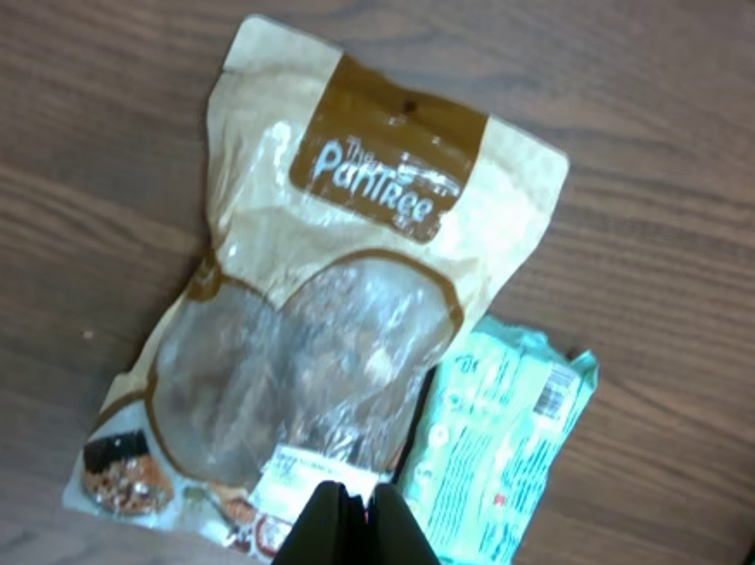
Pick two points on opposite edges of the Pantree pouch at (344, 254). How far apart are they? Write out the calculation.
True size ≈ 21.4 cm
Opposite edges: (236, 547), (405, 90)
Size in the image = √((405 - 236)² + (547 - 90)²) = 487 px
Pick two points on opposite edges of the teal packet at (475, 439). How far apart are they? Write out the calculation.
True size ≈ 6.8 cm
Opposite edges: (422, 415), (546, 473)
Size in the image = √((546 - 422)² + (473 - 415)²) = 137 px
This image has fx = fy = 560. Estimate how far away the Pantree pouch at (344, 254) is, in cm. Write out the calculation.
Depth = focal length × true size / size in the image = 560 × 21.4 / 487 = 24.6 cm
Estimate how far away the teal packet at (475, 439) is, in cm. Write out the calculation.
Depth = focal length × true size / size in the image = 560 × 6.8 / 137 = 27.8 cm
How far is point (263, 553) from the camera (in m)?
0.257
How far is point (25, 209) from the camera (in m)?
0.239
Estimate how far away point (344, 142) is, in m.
0.226
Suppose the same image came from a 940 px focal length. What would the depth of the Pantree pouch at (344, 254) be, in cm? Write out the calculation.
Depth = focal length × true size / size in the image = 940 × 21.4 / 487 = 41.3 cm
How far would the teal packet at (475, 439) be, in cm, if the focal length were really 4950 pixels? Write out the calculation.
Depth = focal length × true size / size in the image = 4950 × 6.8 / 137 = 245.7 cm
